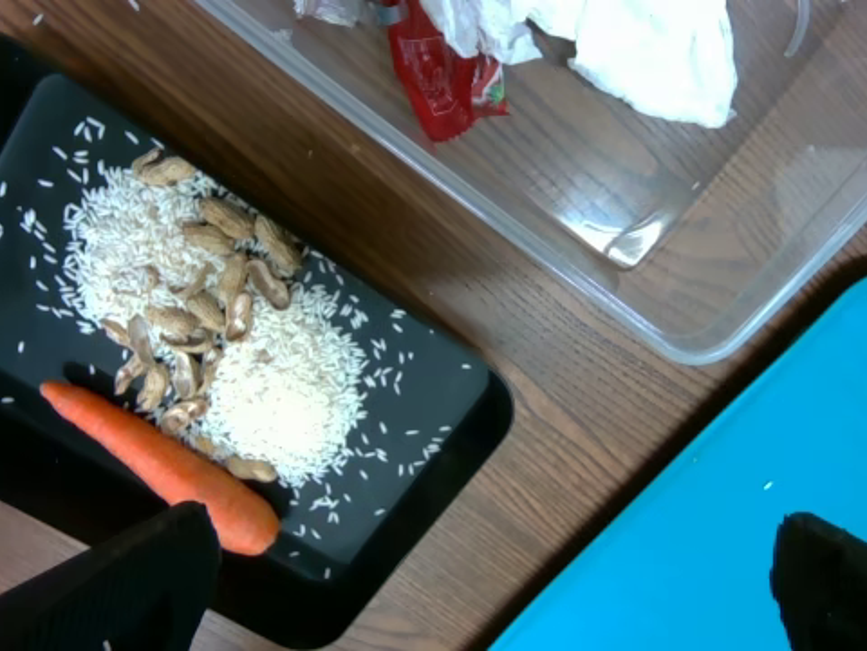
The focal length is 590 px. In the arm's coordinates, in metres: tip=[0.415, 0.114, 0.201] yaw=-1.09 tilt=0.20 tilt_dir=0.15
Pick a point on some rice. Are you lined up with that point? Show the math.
Rice: at (288, 391)
Where the gripper would land: (468, 285)
Error right in the image ≈ -0.091 m
Error up in the image ≈ -0.054 m
Image right, in the arm's axes = (cos(yaw), sin(yaw)) = (cos(-1.09), sin(-1.09)) = (0.462, -0.887)
Image up, in the arm's axes = (-sin(yaw), cos(yaw)) = (0.887, 0.462)
Move = error right × image right + error up × image up = -0.091 × (0.462, -0.887) + (-0.054) × (0.887, 0.462) = (-0.090, 0.056) m
Target = tip + move = (0.415, 0.114) + (-0.090, 0.056) = (0.325, 0.170) m
Length of the move = √((-0.090)² + 0.056²) = 0.106 m
Lined up (within 0.02 m)? 0.106 ≥ 0.02, so no
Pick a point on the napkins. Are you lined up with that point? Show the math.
Napkins: at (658, 53)
Where the gripper would land: (468, 285)
Error right in the image ≈ 0.081 m
Error up in the image ≈ 0.106 m
Image right, in the arm's axes = (cos(yaw), sin(yaw)) = (cos(-1.09), sin(-1.09)) = (0.462, -0.887)
Image up, in the arm's axes = (-sin(yaw), cos(yaw)) = (0.887, 0.462)
Move = error right × image right + error up × image up = 0.081 × (0.462, -0.887) + 0.106 × (0.887, 0.462) = (0.131, -0.023) m
Target = tip + move = (0.415, 0.114) + (0.131, -0.023) = (0.546, 0.091) m
Length of the move = √(0.131² + (-0.023)²) = 0.133 m
Lined up (within 0.02 m)? 0.133 ≥ 0.02, so no
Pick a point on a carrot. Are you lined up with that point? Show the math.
Carrot: at (154, 465)
Where the gripper would land: (468, 285)
Error right in the image ≈ -0.157 m
Error up in the image ≈ -0.089 m
Image right, in the arm's axes = (cos(yaw), sin(yaw)) = (cos(-1.09), sin(-1.09)) = (0.462, -0.887)
Image up, in the arm's axes = (-sin(yaw), cos(yaw)) = (0.887, 0.462)
Move = error right × image right + error up × image up = -0.157 × (0.462, -0.887) + (-0.089) × (0.887, 0.462) = (-0.151, 0.098) m
Target = tip + move = (0.415, 0.114) + (-0.151, 0.098) = (0.264, 0.212) m
Length of the move = √((-0.151)² + 0.098²) = 0.180 m
Lined up (within 0.02 m)? 0.180 ≥ 0.02, so no
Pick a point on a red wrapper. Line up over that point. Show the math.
Red wrapper: at (432, 73)
Where the gripper would land: (468, 285)
Error right in the image ≈ -0.016 m
Error up in the image ≈ 0.093 m
Image right, in the arm's axes = (cos(yaw), sin(yaw)) = (cos(-1.09), sin(-1.09)) = (0.462, -0.887)
Image up, in the arm's axes = (-sin(yaw), cos(yaw)) = (0.887, 0.462)
Move = error right × image right + error up × image up = -0.016 × (0.462, -0.887) + 0.093 × (0.887, 0.462) = (0.075, 0.057) m
Target = tip + move = (0.415, 0.114) + (0.075, 0.057) = (0.490, 0.171) m
Length of the move = √(0.075² + 0.057²) = 0.094 m
Lined up already (within 0.02 m)? 0.094 ≥ 0.02, so no
